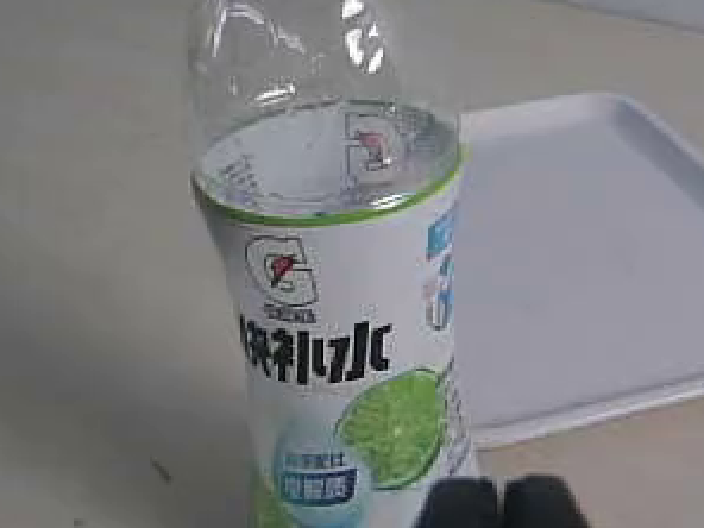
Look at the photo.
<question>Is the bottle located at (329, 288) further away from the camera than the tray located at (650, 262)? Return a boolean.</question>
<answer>false</answer>
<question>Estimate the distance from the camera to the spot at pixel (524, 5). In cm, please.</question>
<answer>71.7</answer>
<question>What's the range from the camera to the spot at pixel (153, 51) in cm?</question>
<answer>69.8</answer>
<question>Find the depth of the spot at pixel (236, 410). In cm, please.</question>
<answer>42.2</answer>
